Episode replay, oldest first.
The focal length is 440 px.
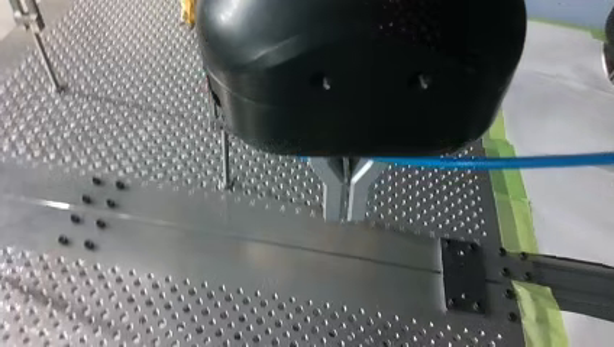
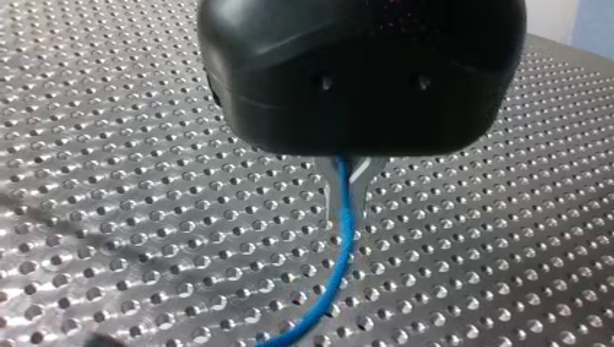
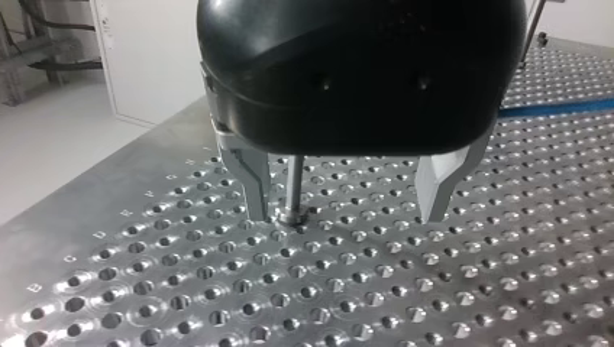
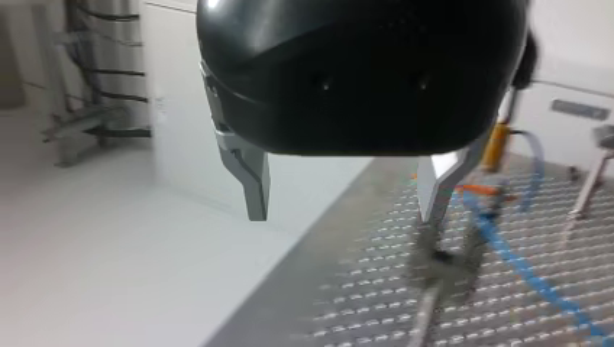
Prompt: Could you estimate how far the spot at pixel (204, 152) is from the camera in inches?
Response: 62.3 inches

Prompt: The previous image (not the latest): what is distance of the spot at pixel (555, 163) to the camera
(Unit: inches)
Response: 13.0 inches

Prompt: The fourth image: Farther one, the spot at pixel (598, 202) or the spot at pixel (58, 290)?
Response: the spot at pixel (58, 290)

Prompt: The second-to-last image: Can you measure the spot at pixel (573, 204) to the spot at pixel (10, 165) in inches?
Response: 62.8 inches

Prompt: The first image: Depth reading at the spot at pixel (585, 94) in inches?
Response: 32.7 inches

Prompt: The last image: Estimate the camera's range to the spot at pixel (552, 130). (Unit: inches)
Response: 41.7 inches

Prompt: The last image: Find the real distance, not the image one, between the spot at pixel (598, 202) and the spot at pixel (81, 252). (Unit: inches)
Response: 54.4 inches

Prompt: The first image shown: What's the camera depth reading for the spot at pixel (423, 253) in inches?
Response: 22.2 inches

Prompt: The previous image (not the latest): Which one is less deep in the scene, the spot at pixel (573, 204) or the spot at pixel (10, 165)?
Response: the spot at pixel (573, 204)

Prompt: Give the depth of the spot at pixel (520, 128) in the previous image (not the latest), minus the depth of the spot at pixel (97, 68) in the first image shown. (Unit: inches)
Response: -12.6 inches

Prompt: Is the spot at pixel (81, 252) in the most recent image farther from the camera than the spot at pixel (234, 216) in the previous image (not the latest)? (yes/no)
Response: yes

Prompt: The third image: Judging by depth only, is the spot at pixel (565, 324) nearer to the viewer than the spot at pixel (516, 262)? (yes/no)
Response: yes

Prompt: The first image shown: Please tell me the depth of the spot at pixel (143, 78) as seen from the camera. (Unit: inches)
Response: 27.3 inches

